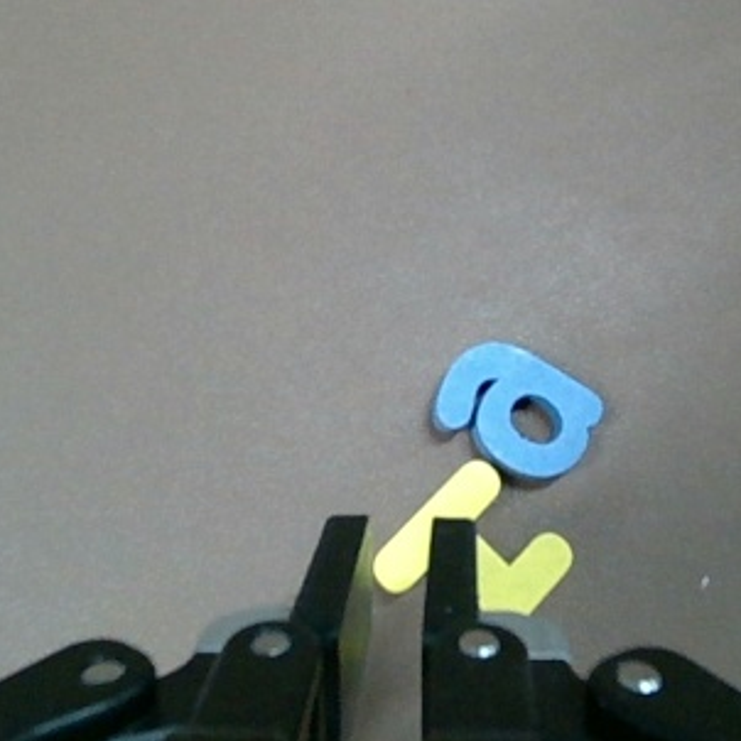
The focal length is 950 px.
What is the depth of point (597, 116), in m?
0.238
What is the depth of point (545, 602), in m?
0.195
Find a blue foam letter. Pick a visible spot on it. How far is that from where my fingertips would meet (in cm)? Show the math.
Where the fingertips would meet: at (399, 603), depth ≈ 16.4 cm
Blue foam letter: at (516, 410), depth ≈ 20.7 cm
Ahead = object depth - fingertip depth = 20.7 - 16.4 = 4.3 cm
Right of the fingertips ≈ 2.3 cm
Down from the fingertips ≈ -2.6 cm
Distance = √(ahead² + right² + down²) = √(4.3² + 2.3² + (-2.6)²) = 5.5 cm
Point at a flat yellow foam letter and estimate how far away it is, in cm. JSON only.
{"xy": [406, 560], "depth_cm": 19.1}
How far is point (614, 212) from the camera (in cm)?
22.9
